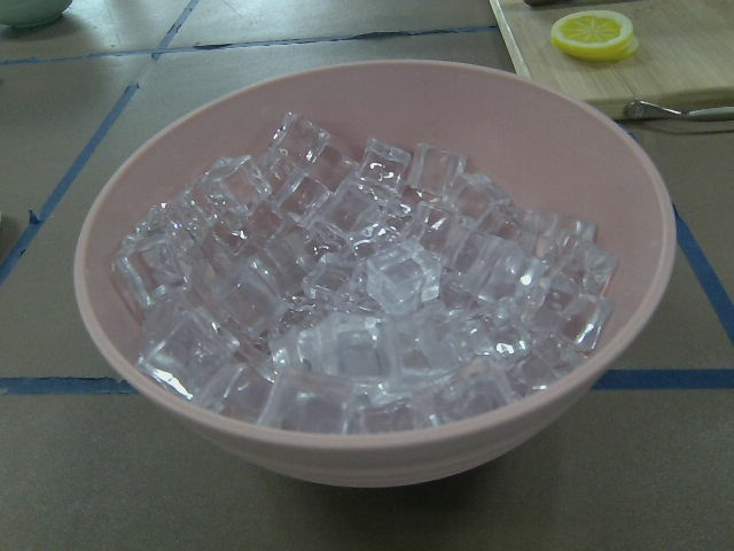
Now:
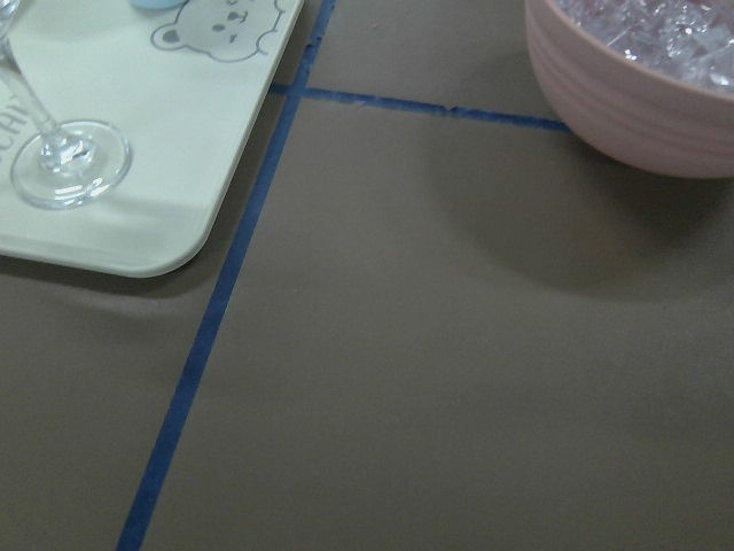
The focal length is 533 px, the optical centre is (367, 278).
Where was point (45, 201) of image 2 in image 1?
out of view
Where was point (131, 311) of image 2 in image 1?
out of view
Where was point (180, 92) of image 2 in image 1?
out of view
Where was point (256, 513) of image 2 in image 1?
out of view
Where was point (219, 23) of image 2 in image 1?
out of view
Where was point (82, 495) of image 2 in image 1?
out of view
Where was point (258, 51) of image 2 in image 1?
out of view
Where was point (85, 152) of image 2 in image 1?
out of view
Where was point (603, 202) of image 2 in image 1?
[294, 516]
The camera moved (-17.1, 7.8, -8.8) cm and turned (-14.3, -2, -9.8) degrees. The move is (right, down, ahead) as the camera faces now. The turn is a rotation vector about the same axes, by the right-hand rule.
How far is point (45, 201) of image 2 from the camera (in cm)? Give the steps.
Same point in image 1: out of view, so can't triangulate
Depth by eye: about 30.9 cm
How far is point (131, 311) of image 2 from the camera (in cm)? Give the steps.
Same point in image 1: out of view, so can't triangulate
Depth by eye: about 27.8 cm
